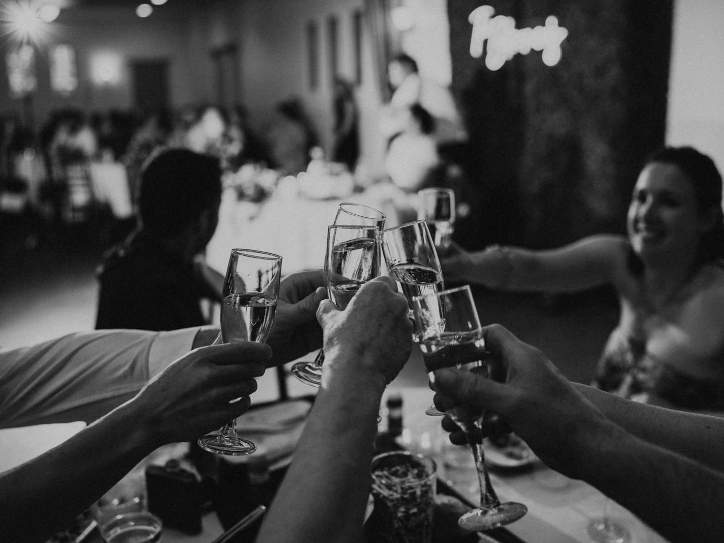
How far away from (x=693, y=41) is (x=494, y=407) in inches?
171

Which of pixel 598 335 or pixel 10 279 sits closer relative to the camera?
pixel 598 335

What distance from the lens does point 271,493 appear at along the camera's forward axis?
4.23ft

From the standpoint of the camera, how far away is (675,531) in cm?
82

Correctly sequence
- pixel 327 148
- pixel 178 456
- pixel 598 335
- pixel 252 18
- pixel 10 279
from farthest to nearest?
pixel 252 18, pixel 327 148, pixel 10 279, pixel 598 335, pixel 178 456

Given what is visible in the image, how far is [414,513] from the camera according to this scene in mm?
1022

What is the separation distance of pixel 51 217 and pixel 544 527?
10.7m

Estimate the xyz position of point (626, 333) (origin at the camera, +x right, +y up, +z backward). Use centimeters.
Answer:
(91, -21, -214)

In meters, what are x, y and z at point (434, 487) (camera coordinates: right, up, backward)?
(0.12, -0.36, -1.05)

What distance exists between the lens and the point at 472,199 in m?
5.40

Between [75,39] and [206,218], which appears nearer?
[206,218]

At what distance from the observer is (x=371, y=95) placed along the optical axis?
27.7ft

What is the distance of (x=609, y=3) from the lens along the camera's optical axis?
4.59 meters

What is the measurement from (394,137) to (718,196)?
3984mm

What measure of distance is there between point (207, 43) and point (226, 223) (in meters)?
13.4

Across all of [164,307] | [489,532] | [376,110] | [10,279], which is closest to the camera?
[489,532]

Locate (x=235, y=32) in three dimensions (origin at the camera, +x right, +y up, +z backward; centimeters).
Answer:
(-293, 555, -1454)

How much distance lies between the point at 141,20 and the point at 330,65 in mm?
9810

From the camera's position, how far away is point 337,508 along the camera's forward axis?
69cm

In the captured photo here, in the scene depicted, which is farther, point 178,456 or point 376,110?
point 376,110

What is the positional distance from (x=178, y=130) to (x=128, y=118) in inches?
77.0

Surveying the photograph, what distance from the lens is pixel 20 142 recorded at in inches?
406

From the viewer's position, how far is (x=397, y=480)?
102 cm
